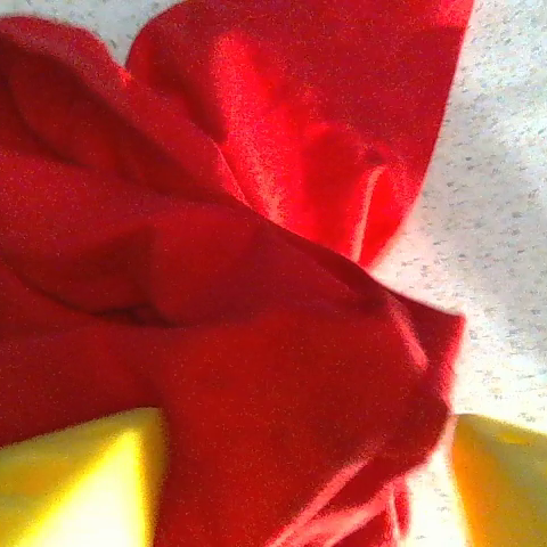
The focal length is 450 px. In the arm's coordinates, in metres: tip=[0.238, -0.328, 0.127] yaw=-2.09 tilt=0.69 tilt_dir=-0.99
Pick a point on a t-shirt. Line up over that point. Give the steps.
T-shirt: at (278, 377)
Going straight down, the gripper lands at: (305, 435)
Error right in the picture ≈ -0.005 m
Error up in the picture ≈ 0.012 m
Picture right, in the arm's axes = (cos(yaw), sin(yaw)) = (cos(-2.09), sin(-2.09)) = (-0.496, -0.868)
Picture up, in the arm's axes = (-sin(yaw), cos(yaw)) = (0.868, -0.496)
Move = error right × picture right + error up × picture up = -0.005 × (-0.496, -0.868) + 0.012 × (0.868, -0.496) = (0.013, -0.002) m
Goal = tip + move = (0.238, -0.328) + (0.013, -0.002) = (0.251, -0.330) m
Length of the move = √(0.013² + (-0.002)²) = 0.013 m
Lined up before moving (within 0.02 m)? 0.013 < 0.02, so yes
